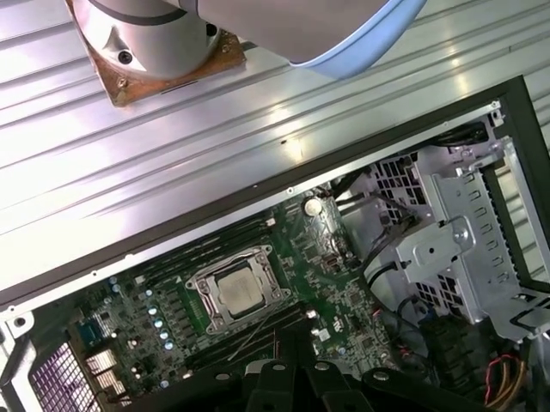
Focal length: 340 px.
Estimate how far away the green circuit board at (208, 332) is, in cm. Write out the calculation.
True size ≈ 29.7 cm
Edges: (95, 376), (357, 275)
Apparent size = √((357 − 95)² + (376 − 275)²) = 281 px
Depth = focal length × true size / apparent size = 340 × 29.7 / 281 = 35.9 cm
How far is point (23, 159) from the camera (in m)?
0.356
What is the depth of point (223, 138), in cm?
40.1
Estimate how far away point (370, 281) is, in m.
0.418
